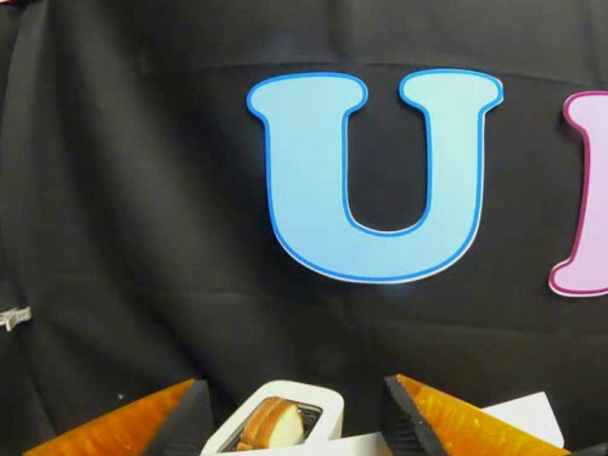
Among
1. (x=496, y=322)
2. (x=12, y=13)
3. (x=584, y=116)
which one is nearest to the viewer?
(x=584, y=116)

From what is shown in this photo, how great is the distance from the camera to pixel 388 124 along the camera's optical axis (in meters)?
0.447

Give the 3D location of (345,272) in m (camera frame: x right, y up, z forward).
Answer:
(0.054, -0.065, 0.489)

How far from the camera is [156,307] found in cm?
57.9

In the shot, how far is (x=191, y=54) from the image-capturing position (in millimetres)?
487

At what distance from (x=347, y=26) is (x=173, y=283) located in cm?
48.2

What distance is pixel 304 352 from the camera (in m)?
0.528

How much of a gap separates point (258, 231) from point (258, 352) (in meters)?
0.206

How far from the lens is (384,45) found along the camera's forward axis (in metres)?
0.427

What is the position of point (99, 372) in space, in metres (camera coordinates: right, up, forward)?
(-0.403, -0.327, 0.645)

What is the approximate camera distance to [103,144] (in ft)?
1.802

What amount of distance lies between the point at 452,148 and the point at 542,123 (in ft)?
0.410

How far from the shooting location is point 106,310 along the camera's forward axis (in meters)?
0.609

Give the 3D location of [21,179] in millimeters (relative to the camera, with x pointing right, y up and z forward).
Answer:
(-530, 104, 586)

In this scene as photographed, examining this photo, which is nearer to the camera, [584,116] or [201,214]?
[584,116]

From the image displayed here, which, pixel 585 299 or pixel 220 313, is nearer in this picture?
pixel 585 299

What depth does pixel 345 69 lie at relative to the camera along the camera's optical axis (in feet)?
1.460

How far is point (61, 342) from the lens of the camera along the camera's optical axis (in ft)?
2.104

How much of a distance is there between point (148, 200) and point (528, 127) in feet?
1.741

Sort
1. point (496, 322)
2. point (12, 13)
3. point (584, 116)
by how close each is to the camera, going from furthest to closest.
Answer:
1. point (12, 13)
2. point (496, 322)
3. point (584, 116)

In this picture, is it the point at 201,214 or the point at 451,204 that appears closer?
the point at 451,204

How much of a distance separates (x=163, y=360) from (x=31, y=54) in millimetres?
708

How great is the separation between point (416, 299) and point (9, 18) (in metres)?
0.954
